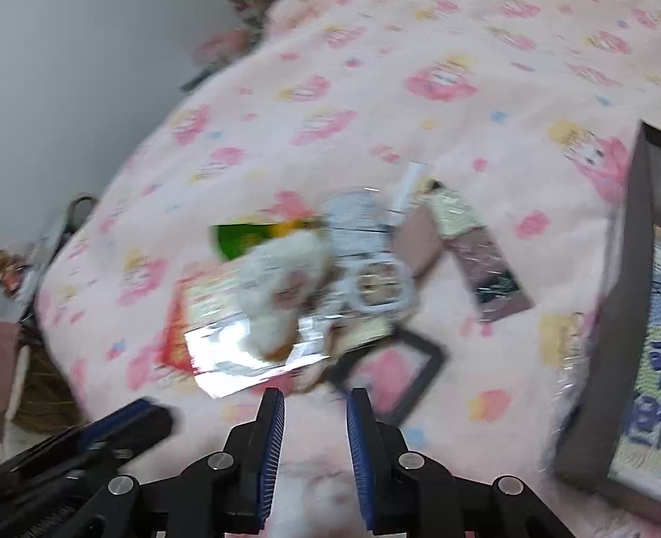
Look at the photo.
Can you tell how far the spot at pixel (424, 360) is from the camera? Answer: ~22.4 centimetres
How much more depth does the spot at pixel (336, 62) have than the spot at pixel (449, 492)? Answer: ~45.2 centimetres
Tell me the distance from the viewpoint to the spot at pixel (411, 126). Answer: ~34.9 centimetres
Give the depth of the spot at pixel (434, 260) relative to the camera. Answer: ~26.6 centimetres
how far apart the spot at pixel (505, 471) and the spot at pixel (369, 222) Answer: ~22.9 centimetres
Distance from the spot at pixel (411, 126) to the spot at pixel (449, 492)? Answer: ~36.5 centimetres
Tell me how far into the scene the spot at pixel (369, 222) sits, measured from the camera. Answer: ~30.0 centimetres
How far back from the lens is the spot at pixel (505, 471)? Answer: ~16.1 centimetres
